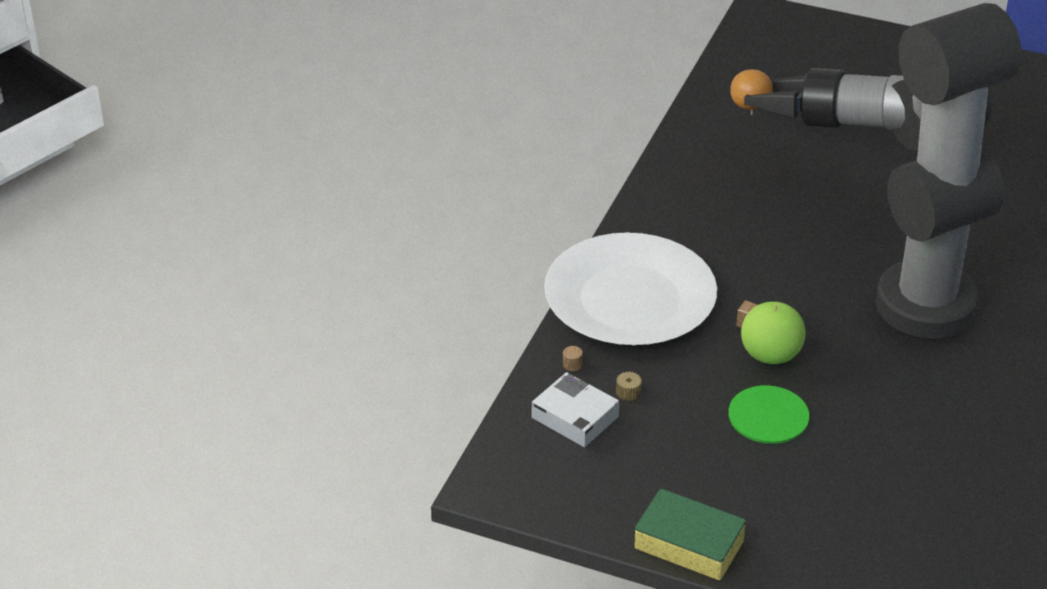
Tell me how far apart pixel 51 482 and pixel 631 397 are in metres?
1.185

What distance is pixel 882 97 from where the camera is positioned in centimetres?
282.3

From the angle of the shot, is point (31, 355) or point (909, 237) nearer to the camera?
point (909, 237)

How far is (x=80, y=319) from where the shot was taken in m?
3.586

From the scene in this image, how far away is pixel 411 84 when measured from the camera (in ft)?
13.607

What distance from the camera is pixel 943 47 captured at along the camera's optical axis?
2.373 metres

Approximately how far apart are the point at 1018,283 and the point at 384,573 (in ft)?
3.550

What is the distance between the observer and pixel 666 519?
2342 millimetres

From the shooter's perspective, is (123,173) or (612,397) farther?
(123,173)

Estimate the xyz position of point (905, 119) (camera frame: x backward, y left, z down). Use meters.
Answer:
(-2.815, -0.541, -0.247)

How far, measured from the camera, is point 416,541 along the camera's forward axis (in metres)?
3.177

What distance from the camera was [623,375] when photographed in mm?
2553

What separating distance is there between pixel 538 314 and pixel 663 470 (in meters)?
1.164

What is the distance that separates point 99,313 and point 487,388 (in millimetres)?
731

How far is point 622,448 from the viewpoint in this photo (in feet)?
8.146

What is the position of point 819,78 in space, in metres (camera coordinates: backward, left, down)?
(-2.858, -0.425, -0.310)

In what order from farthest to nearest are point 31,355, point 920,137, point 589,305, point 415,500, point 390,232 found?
point 390,232, point 31,355, point 415,500, point 589,305, point 920,137
